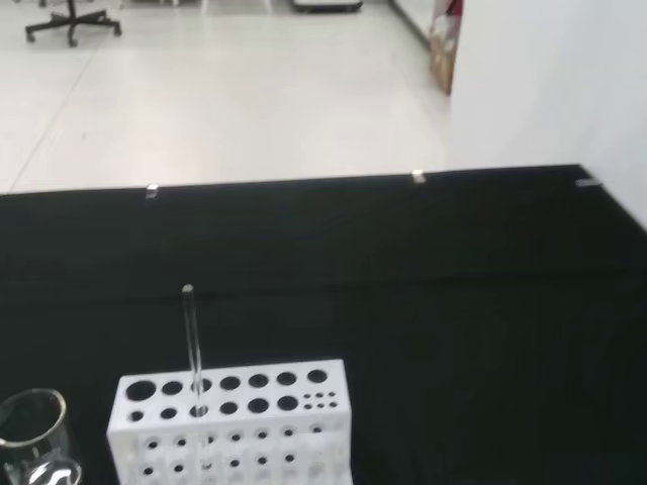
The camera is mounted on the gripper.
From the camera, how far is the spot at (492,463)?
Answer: 65.6 cm
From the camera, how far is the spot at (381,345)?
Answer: 80.4 cm
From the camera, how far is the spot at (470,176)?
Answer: 120.9 cm
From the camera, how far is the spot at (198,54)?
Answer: 373.7 cm
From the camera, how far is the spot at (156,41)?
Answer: 391.9 cm
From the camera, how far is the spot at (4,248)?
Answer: 97.9 cm
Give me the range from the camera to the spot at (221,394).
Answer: 61.0 cm
